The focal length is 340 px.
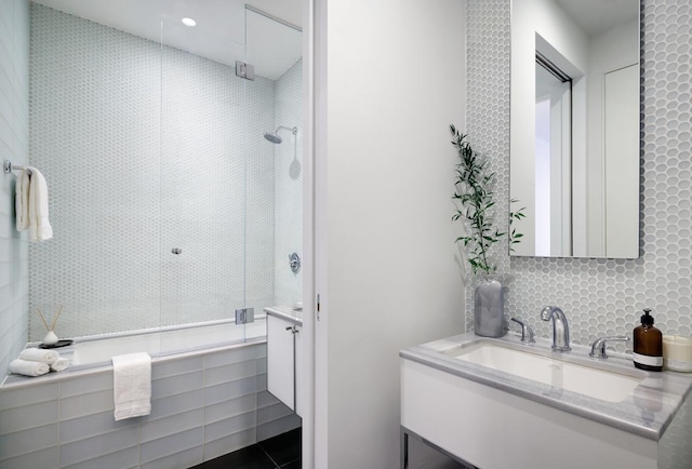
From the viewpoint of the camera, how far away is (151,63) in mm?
2648

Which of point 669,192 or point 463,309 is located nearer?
point 669,192

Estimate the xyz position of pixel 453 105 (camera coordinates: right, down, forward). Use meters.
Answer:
(0.53, -0.63, 1.68)

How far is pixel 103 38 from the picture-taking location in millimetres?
2482

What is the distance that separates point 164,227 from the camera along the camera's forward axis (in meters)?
2.40

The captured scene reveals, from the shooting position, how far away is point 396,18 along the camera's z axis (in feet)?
4.76

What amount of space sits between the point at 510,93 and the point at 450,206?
0.56 metres

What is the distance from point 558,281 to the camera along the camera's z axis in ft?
4.60

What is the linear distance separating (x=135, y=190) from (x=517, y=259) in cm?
264

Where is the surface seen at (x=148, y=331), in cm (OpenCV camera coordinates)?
(-147, 72, 256)

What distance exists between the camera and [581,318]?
52.6 inches

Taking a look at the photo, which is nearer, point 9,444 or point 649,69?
point 649,69

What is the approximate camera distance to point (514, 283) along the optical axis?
154cm

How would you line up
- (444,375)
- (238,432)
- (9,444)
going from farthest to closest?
1. (238,432)
2. (9,444)
3. (444,375)

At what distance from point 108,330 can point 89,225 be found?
77 cm

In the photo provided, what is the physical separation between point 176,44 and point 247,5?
526mm

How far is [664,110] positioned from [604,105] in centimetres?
17

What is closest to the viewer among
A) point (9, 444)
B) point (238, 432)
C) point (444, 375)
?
point (444, 375)

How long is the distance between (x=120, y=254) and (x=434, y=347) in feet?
7.83

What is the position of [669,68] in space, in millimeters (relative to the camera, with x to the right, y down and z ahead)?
(1068, -548, 1133)

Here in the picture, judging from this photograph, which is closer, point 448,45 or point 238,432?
point 448,45

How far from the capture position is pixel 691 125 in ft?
3.56

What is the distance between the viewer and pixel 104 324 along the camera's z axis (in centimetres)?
249
